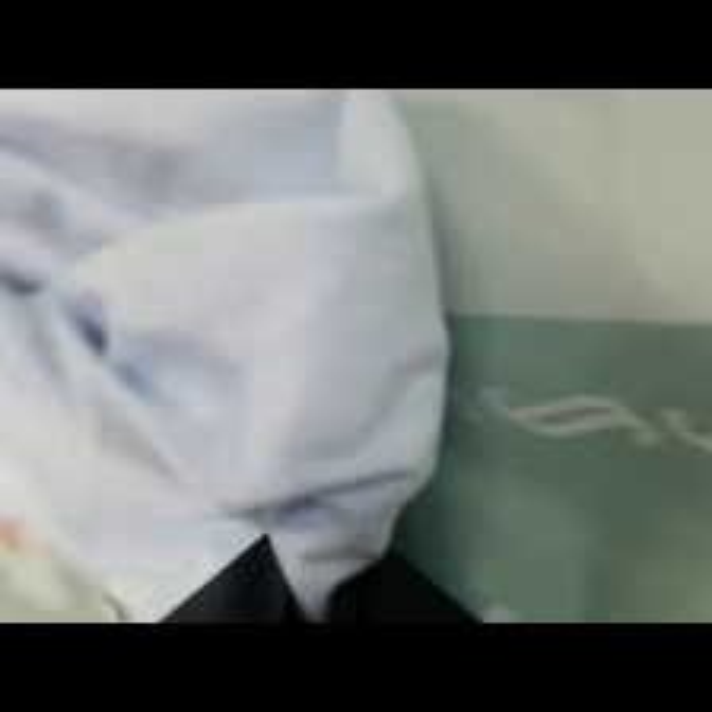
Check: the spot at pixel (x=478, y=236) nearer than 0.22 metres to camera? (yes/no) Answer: yes
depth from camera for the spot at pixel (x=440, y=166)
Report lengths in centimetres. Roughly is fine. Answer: 14
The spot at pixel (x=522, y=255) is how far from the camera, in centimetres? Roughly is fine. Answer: 13
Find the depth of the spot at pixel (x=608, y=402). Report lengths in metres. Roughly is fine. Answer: 0.13
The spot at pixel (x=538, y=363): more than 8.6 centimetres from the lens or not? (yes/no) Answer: yes
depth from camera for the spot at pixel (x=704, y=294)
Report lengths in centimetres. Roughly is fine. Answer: 12
